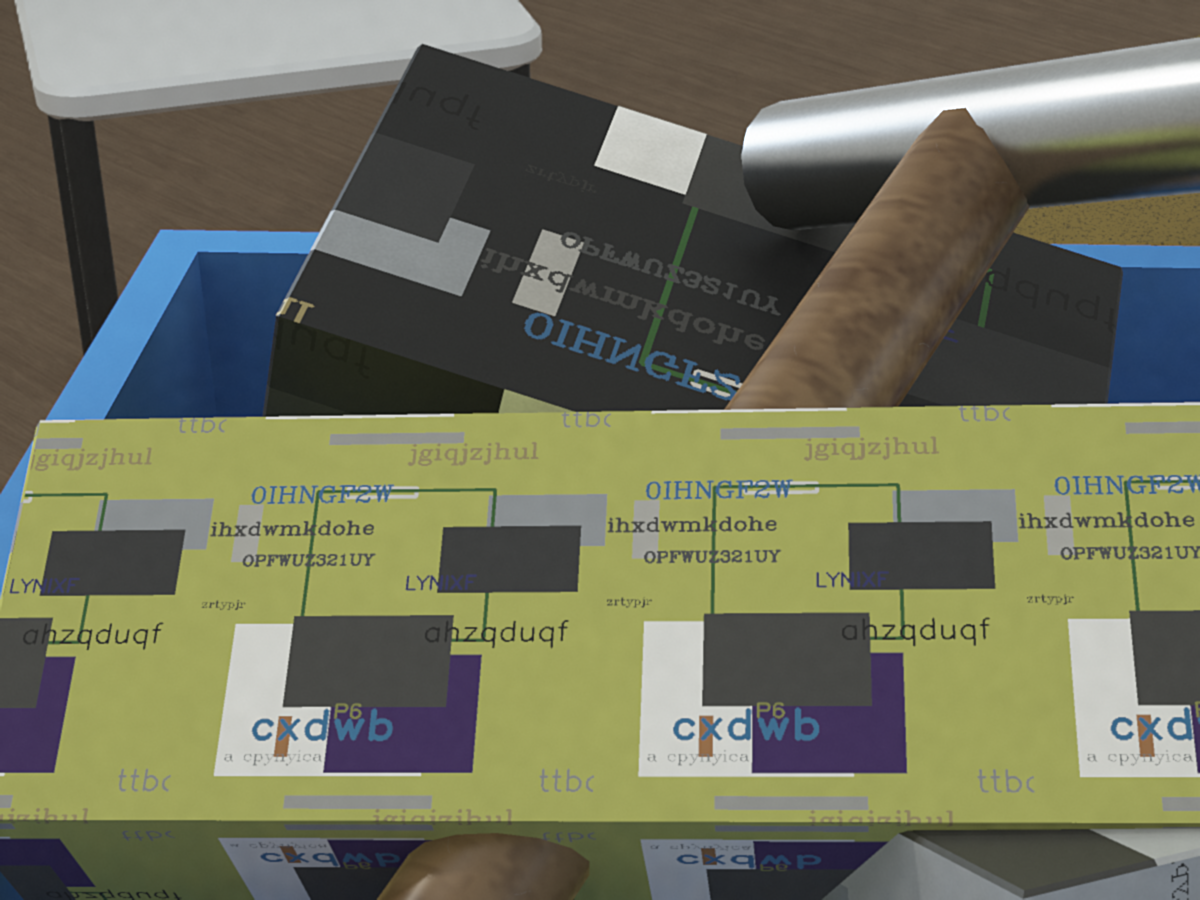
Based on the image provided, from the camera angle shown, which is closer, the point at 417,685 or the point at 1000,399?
the point at 417,685

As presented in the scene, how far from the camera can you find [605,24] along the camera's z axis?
3.367 metres

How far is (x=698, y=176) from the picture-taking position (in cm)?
48.0

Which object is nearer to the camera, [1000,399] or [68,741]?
[68,741]

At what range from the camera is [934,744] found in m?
0.337

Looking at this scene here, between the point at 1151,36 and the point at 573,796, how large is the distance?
10.223 ft

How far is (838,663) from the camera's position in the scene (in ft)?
1.134

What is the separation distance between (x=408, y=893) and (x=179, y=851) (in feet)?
0.131

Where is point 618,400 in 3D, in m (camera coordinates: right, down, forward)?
(0.004, -0.009, 0.430)

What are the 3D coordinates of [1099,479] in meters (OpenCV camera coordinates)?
(0.080, 0.005, 0.359)

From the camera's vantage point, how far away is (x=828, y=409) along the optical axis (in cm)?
37.1

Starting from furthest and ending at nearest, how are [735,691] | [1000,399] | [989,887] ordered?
[1000,399], [735,691], [989,887]

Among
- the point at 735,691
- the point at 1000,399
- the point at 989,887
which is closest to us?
the point at 989,887

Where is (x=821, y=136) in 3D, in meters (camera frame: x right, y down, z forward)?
(0.044, -0.062, 0.447)

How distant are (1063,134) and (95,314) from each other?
165.4 cm

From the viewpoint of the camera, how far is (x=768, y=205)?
46.3 cm

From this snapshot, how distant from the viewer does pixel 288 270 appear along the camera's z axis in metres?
0.563

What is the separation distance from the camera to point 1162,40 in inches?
128.37

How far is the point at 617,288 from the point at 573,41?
2910 mm

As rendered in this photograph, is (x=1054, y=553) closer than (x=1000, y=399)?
Yes

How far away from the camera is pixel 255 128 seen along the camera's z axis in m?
3.028

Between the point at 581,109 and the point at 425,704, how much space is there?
0.181 meters

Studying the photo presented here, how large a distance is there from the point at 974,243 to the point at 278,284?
0.709 ft
